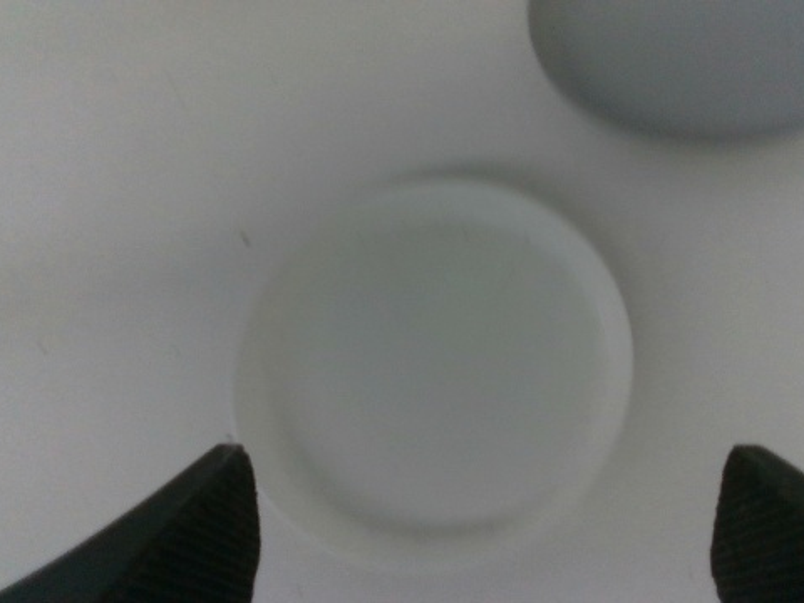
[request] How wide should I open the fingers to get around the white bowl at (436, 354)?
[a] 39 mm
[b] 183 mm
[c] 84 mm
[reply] b
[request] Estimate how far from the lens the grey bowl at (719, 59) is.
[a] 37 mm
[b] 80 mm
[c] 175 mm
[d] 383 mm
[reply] d
